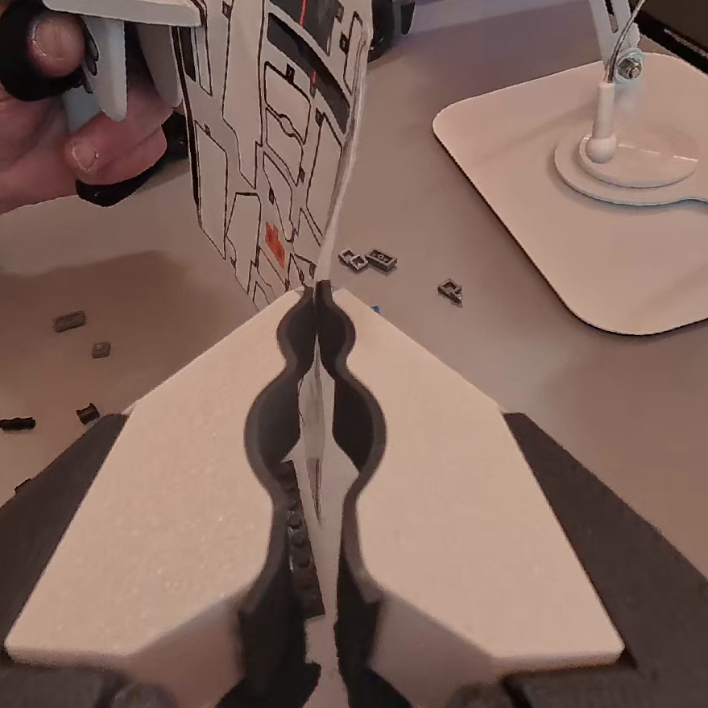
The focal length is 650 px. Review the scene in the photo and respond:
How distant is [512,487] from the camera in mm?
84

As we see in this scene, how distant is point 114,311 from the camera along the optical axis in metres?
0.349

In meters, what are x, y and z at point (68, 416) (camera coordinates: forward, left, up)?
(0.303, 0.137, -0.030)

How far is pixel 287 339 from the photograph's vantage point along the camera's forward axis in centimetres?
11.5

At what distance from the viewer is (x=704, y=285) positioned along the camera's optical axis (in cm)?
30.3

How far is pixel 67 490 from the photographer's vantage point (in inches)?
3.14

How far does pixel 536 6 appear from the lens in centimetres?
52.5

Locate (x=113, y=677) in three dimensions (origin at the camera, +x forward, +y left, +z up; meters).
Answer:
(0.061, 0.023, -0.031)

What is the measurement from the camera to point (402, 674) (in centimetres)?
7.6

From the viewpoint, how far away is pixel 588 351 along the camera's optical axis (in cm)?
29.0

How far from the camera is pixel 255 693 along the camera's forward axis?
0.212 meters
